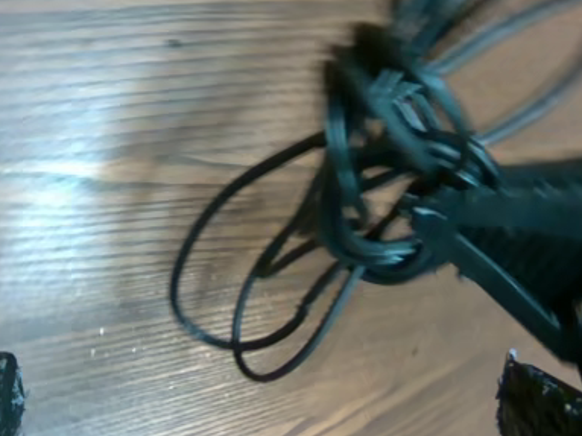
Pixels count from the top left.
Between point x=3, y=251 and point x=198, y=50, the greater distance from the camera belongs to point x=198, y=50.
The real-world distance between point x=146, y=210 and point x=429, y=309 is approximately 22 centimeters.
The 3D distance between point x=91, y=379 and point x=198, y=50 comes to 18 centimeters.
The distance from the camera to point x=146, y=210 is 25 centimeters.
The picture puts point x=91, y=379 at a depth of 24 centimeters.
From where the picture was taken, point x=429, y=309 is about 37 centimeters away.
Going straight from point x=3, y=251 to point x=488, y=134 covers 36 centimeters.
The depth of point x=488, y=134 is 41 centimeters.
